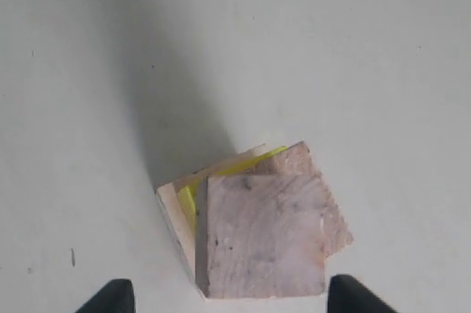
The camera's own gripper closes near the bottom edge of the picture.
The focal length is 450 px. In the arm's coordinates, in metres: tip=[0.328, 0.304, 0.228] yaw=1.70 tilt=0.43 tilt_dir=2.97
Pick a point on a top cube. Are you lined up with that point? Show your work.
Top cube: at (264, 235)
Spot straight below the gripper: (221, 295)
Error right in the image ≈ 0.014 m
Error up in the image ≈ 0.019 m
Image right, in the arm's axes = (cos(yaw), sin(yaw)) = (cos(1.70), sin(1.70)) = (-0.129, 0.992)
Image up, in the arm's axes = (-sin(yaw), cos(yaw)) = (-0.992, -0.129)
Move = error right × image right + error up × image up = 0.014 × (-0.129, 0.992) + 0.019 × (-0.992, -0.129) = (-0.021, 0.011) m
New position = tip + move = (0.328, 0.304) + (-0.021, 0.011) = (0.307, 0.315) m
Length of the move = √((-0.021)² + 0.011²) = 0.024 m
Lined up (within 0.02 m)? 0.024 ≥ 0.02, so no
